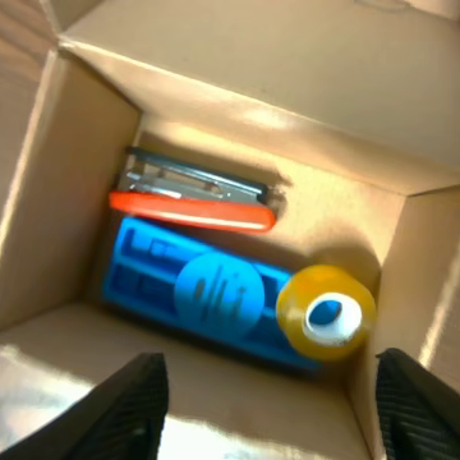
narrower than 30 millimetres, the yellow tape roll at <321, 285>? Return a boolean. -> false
